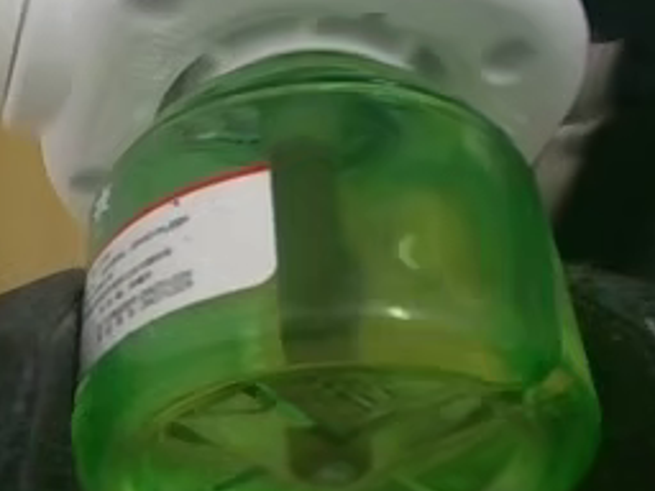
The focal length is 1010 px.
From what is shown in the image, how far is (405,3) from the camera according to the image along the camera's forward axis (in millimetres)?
93

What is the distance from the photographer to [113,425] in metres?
0.073

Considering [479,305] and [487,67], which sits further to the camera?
[487,67]

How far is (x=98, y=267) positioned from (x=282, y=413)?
0.021 m

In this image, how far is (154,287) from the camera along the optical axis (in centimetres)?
7.5

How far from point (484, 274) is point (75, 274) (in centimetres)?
3.5

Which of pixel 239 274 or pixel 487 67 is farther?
pixel 487 67

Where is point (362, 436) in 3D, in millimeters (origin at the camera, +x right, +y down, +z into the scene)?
(2, 14, 77)

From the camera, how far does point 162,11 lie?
0.091 meters

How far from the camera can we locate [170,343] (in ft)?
0.234

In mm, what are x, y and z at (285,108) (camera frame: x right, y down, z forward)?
(-3, -11, 81)

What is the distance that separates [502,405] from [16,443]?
0.034 metres

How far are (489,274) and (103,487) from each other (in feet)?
0.110

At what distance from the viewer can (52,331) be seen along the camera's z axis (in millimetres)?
79

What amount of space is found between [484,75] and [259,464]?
0.046m

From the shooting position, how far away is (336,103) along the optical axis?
8.1 centimetres

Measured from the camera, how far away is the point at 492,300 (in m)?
0.073

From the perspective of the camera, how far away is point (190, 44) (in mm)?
94

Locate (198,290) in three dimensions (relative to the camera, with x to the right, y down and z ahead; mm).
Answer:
(-9, 3, 73)
